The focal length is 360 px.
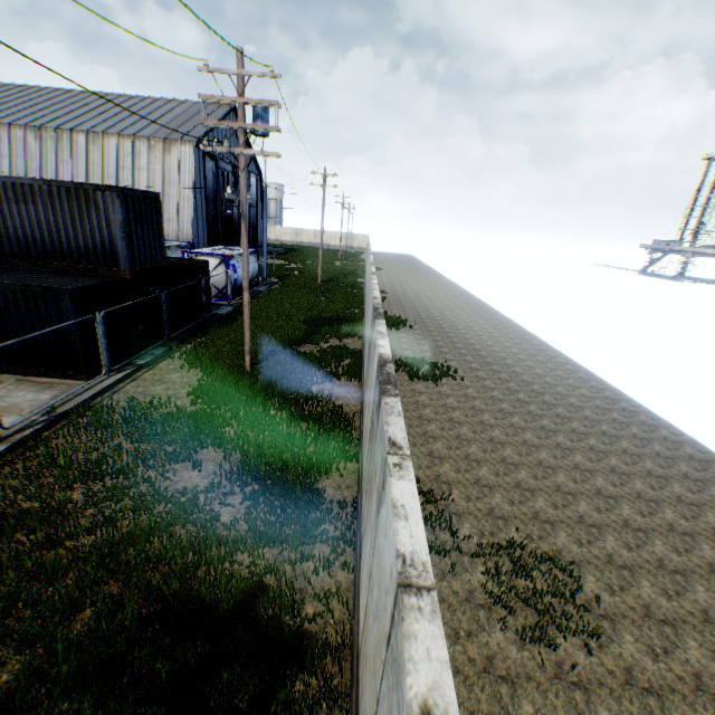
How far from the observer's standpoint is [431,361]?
16.2 m

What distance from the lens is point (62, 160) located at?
3388 cm

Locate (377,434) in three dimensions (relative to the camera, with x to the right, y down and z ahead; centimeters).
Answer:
(24, 95, 442)

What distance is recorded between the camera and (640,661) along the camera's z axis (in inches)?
208

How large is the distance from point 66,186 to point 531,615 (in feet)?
56.0

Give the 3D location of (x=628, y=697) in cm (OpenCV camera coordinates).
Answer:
(368, 462, 485)

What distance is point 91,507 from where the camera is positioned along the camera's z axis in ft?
22.8

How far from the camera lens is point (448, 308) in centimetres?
2855

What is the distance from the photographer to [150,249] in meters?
14.0

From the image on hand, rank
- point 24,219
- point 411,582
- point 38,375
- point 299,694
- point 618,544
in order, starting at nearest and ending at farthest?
point 411,582
point 299,694
point 618,544
point 38,375
point 24,219

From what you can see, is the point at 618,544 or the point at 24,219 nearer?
the point at 618,544

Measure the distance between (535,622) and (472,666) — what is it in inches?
49.2

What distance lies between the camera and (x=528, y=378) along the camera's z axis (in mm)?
15766

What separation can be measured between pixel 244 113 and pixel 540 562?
13418 mm

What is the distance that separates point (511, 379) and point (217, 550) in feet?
43.1

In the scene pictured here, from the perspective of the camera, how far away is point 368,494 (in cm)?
502

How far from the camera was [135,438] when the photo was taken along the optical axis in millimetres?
8922

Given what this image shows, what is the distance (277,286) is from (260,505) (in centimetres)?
2597

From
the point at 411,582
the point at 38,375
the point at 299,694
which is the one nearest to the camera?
the point at 411,582

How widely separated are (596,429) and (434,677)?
12.8m

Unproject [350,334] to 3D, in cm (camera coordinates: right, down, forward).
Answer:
(-38, -121, 1895)

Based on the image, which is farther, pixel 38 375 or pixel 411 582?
pixel 38 375
